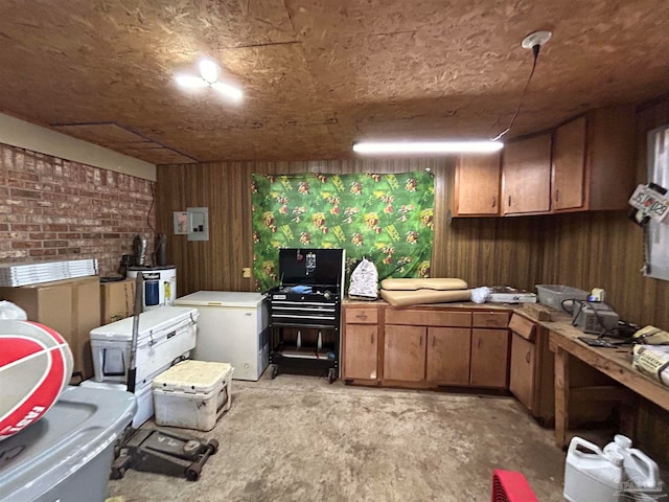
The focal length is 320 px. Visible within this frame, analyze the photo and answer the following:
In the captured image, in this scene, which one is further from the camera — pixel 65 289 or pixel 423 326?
pixel 423 326

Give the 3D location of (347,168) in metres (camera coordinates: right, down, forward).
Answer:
(0.15, -0.96, 3.73)

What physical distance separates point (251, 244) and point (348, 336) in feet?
5.46

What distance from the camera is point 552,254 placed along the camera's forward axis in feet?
10.6

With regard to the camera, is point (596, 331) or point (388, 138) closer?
point (596, 331)

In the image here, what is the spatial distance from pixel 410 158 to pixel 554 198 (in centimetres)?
150

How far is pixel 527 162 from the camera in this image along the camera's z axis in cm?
288

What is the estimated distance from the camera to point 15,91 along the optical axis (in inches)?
78.8

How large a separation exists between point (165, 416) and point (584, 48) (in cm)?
360

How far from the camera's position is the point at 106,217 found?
3.31m

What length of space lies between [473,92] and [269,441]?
2.81 m

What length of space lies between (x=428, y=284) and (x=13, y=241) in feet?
11.7

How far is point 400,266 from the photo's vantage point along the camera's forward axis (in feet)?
12.1

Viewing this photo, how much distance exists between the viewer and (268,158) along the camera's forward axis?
12.1 feet

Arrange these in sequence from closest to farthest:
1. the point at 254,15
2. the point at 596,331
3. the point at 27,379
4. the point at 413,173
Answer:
the point at 27,379, the point at 254,15, the point at 596,331, the point at 413,173

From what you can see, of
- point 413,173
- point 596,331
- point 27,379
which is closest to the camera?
point 27,379

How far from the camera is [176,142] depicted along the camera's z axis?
10.1ft

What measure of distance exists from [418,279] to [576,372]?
1.54 metres

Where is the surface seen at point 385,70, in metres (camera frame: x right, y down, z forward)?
(0.28, -0.98, 1.73)

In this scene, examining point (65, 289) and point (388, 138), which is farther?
point (388, 138)

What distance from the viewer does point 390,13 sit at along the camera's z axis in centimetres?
128

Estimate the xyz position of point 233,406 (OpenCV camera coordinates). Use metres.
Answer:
(-0.91, 1.40, 2.85)

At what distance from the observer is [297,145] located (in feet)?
10.5
